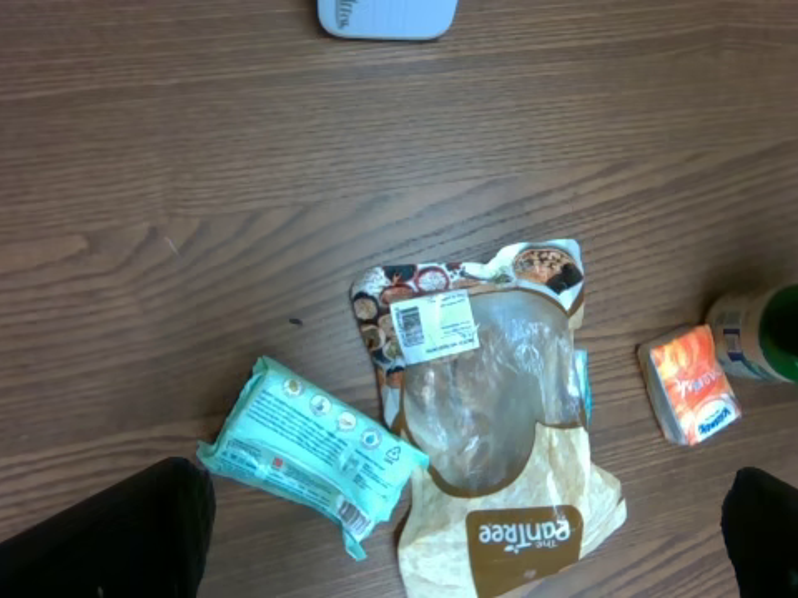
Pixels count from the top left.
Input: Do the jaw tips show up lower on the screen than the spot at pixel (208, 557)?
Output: Nope.
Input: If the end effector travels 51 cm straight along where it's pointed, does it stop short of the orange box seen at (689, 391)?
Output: Nope.
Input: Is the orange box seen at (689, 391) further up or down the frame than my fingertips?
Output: The orange box seen at (689, 391) is further up in the frame.
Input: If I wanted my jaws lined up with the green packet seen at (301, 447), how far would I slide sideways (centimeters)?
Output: Close to 9.6 cm to the left.
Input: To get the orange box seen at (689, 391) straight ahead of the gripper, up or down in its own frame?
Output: Go down.
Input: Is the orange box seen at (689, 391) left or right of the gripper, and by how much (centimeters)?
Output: Approximately 15.9 cm to the right.
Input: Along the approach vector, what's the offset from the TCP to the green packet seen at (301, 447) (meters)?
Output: 0.178 m.
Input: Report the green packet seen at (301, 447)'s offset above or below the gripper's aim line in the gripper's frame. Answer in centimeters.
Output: It's 14.8 cm down in the gripper's frame.
